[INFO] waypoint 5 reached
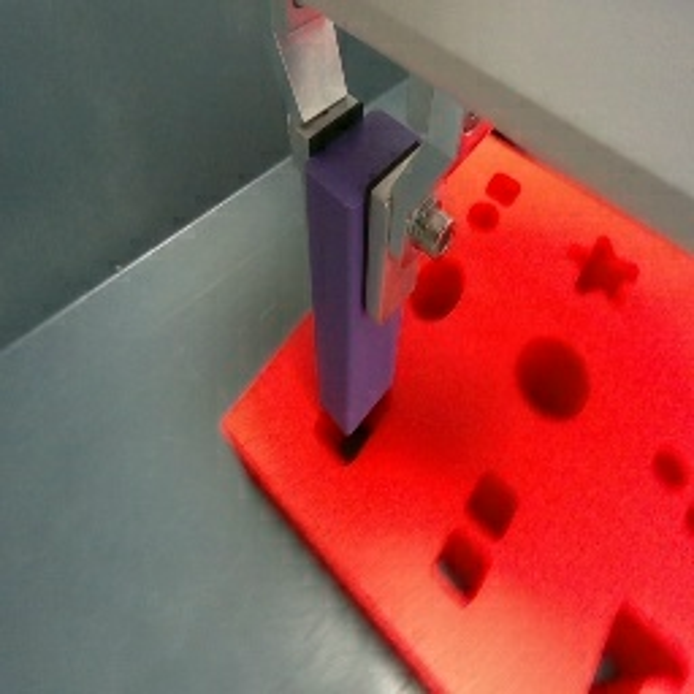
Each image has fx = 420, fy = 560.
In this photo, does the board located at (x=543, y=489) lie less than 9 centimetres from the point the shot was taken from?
No
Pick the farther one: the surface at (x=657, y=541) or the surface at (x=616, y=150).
surface at (x=657, y=541)
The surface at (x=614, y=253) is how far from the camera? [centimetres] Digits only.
24.2
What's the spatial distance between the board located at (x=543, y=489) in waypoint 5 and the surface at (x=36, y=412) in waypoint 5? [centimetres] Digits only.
30.1
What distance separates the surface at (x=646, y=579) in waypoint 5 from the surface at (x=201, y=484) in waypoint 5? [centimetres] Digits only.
22.1
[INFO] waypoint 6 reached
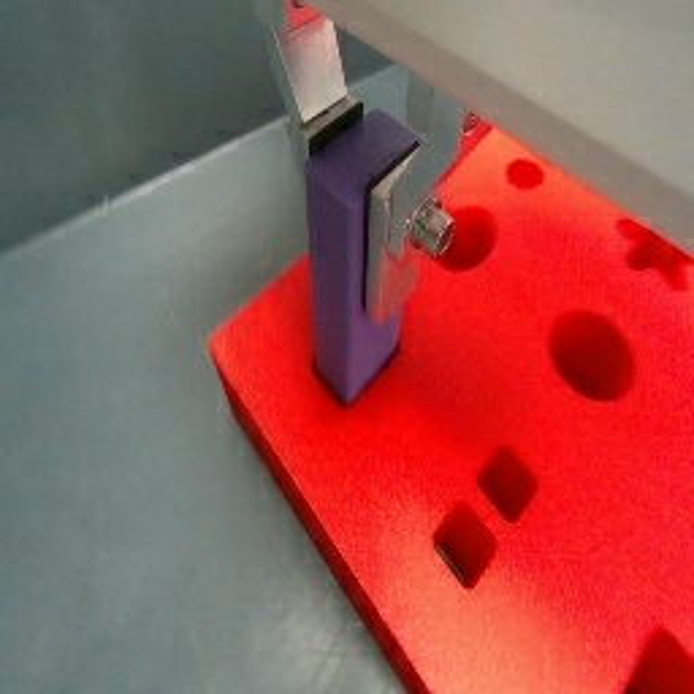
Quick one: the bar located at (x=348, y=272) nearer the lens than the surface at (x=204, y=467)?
Yes
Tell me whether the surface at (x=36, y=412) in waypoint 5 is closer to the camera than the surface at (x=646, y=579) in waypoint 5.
No
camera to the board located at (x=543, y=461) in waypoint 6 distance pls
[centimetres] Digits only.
15.6
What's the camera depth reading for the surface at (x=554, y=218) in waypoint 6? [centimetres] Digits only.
20.9
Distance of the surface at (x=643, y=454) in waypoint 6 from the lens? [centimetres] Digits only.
15.7
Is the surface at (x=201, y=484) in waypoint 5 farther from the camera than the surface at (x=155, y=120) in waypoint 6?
No
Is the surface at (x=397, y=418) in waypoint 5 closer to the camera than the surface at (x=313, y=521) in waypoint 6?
No
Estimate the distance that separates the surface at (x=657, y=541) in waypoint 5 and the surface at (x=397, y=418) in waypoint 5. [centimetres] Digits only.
11.6
